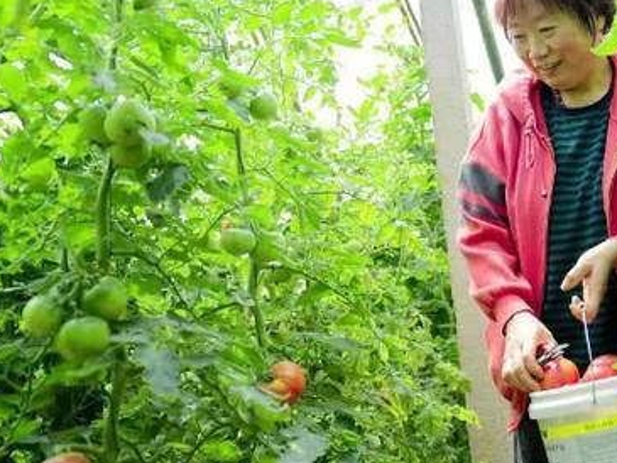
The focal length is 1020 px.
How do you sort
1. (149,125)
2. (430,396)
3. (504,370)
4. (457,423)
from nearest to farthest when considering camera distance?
(149,125) < (504,370) < (430,396) < (457,423)

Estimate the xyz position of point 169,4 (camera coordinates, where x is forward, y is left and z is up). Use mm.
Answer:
(1492, 199, 330)

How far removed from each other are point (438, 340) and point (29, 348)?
7.22 feet

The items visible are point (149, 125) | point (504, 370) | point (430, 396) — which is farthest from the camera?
point (430, 396)

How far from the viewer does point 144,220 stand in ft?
5.58

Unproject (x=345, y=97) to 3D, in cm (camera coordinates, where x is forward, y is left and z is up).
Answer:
(390, -14, 52)

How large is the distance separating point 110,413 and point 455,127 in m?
1.64

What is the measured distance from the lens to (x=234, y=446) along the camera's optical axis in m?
1.59

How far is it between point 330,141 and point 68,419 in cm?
150

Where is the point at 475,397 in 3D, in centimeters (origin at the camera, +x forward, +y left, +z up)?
(258, -43, -42)

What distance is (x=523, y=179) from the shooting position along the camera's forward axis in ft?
6.16

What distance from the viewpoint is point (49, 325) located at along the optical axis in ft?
4.14

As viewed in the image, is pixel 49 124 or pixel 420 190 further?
pixel 420 190

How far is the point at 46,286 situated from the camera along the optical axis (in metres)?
1.36

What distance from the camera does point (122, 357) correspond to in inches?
49.8

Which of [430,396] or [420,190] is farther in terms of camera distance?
[420,190]

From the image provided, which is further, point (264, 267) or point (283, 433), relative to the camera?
point (264, 267)

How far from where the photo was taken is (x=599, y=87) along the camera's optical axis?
1.89 meters

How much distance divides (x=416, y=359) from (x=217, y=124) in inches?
46.6

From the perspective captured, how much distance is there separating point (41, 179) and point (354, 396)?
0.90m

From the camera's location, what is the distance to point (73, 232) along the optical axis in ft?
4.51

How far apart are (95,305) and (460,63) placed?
174cm

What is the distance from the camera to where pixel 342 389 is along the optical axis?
6.72 feet
